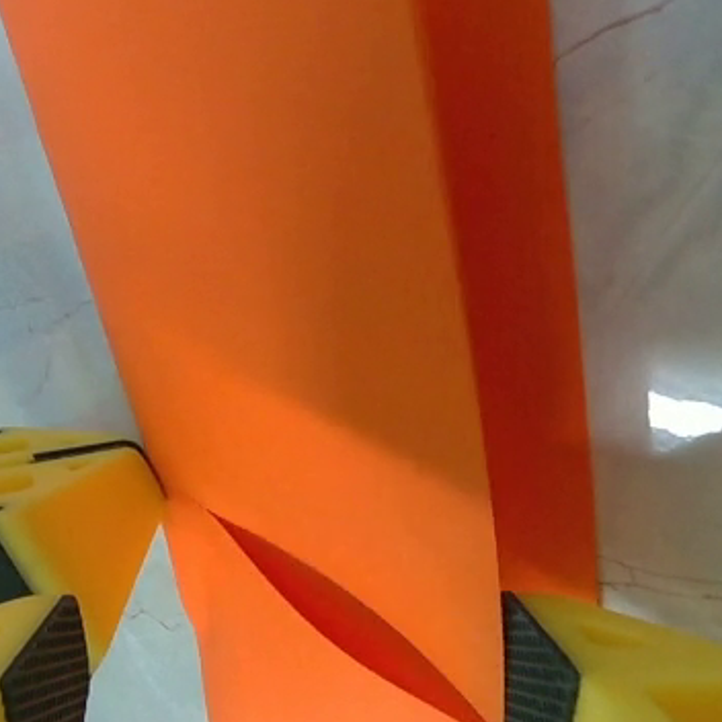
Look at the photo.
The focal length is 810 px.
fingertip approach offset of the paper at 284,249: 0.036 m
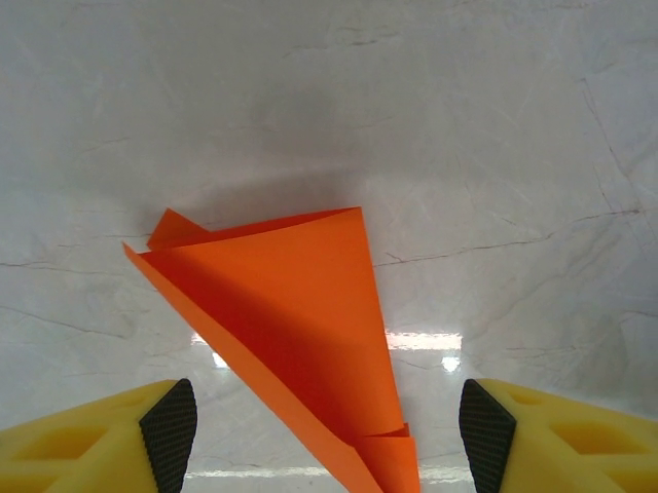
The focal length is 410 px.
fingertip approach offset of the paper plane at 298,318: 0.056 m
